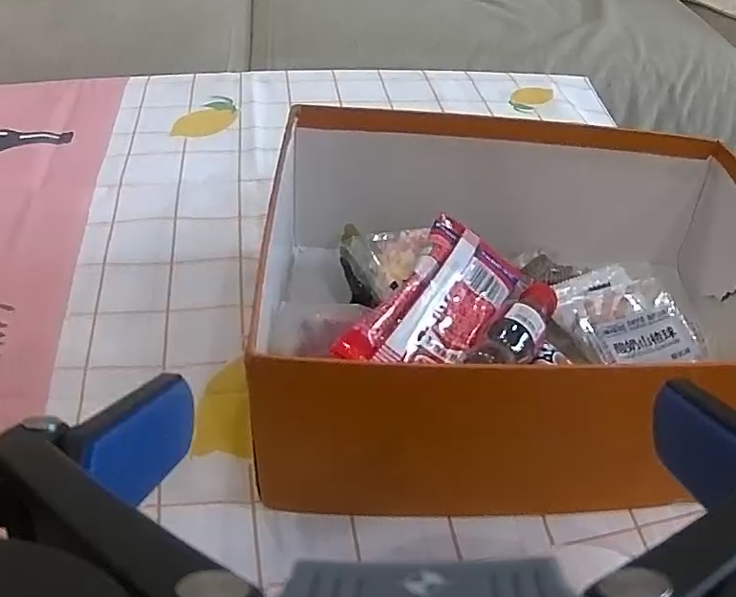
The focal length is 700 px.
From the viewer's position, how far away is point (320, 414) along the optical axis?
11.93 inches

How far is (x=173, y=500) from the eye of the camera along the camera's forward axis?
358 mm

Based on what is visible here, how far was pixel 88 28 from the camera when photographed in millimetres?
785

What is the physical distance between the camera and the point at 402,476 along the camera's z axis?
0.334m

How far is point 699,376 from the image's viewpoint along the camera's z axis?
11.64 inches

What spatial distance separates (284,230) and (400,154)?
9.6cm

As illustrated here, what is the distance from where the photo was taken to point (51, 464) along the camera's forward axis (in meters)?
0.083

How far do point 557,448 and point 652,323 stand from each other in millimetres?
112

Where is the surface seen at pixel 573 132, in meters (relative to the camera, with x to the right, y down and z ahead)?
(0.133, -0.107, 0.444)

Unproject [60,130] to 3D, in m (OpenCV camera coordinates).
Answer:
(-0.291, -0.150, 0.617)

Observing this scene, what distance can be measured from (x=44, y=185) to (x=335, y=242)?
0.841 ft

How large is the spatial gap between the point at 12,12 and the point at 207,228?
54.4 cm

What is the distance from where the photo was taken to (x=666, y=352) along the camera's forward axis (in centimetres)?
37.3

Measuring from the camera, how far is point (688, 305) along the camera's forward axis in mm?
486

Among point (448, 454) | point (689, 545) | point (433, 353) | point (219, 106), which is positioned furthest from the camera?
point (219, 106)

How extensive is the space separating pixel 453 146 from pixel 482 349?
15.8 centimetres

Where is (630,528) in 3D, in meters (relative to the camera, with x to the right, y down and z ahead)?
(0.138, 0.128, 0.357)

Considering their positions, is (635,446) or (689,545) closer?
(689,545)

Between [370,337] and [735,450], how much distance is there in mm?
261

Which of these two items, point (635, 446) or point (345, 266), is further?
point (345, 266)

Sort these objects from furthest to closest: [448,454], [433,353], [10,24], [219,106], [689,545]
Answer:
[10,24] > [219,106] > [433,353] > [448,454] > [689,545]

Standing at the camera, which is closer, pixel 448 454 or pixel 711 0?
pixel 448 454

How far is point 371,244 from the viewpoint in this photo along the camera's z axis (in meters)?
0.450
